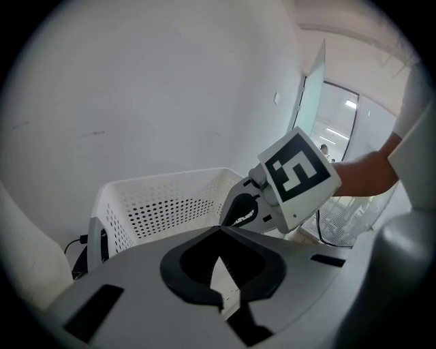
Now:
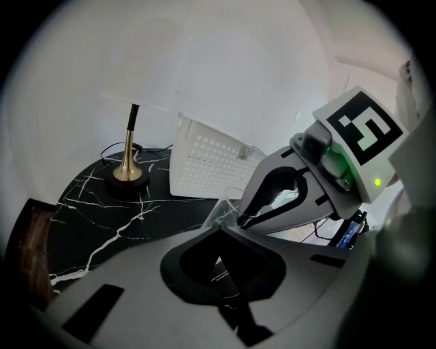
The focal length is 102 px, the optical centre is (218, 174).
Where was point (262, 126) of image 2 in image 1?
[242, 126]
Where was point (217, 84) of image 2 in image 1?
[158, 89]
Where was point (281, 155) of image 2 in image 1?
moved
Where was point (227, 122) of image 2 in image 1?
[195, 141]
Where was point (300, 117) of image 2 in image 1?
[279, 100]
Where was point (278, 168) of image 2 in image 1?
moved
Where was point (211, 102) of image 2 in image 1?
[158, 123]
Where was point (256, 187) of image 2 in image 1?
moved
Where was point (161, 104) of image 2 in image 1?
out of view
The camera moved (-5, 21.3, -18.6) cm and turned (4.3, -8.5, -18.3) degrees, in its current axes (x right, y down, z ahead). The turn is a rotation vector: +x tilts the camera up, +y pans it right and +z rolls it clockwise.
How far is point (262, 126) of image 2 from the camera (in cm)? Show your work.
Same point in image 1: (242, 126)
Lens distortion: too large to triangulate
Depth ≈ 74.0 cm
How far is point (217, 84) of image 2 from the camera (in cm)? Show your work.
Same point in image 1: (158, 89)
Lens distortion: too large to triangulate
Depth ≈ 44.9 cm
